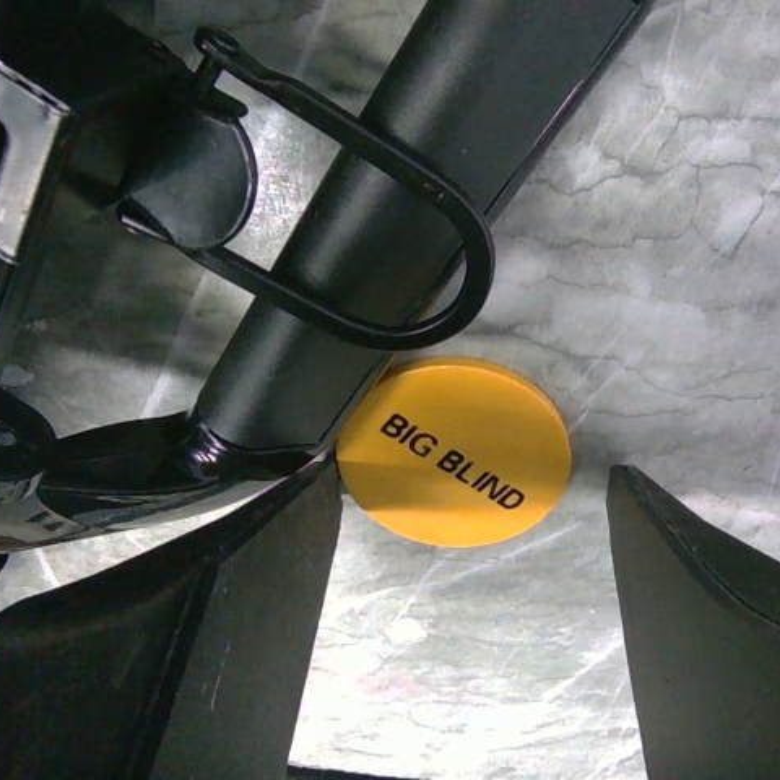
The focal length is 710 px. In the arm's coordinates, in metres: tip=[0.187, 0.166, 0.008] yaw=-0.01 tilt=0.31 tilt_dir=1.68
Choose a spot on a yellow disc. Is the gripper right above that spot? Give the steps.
Yellow disc: pixel (452, 446)
Going straight down, the gripper lands at: (469, 475)
Gap right in the image ~ -0.003 m
Gap up in the image ~ 0.010 m
Image right, in the arm's axes = (cos(yaw), sin(yaw)) = (cos(-0.01), sin(-0.01)) = (1.000, -0.010)
Image up, in the arm's axes = (-sin(yaw), cos(yaw)) = (0.010, 1.000)
Move = gap right * image right + gap up * image up = -0.003 * (1.000, -0.010) + 0.010 * (0.010, 1.000) = (-0.003, 0.010) m
Target = tip + move = (0.187, 0.166) + (-0.003, 0.010) = (0.184, 0.176) m
Length of the move = sqrt((-0.003)**2 + 0.010**2) = 0.010 m
Lined up (within 0.02 m)? 0.010 < 0.02, so yes
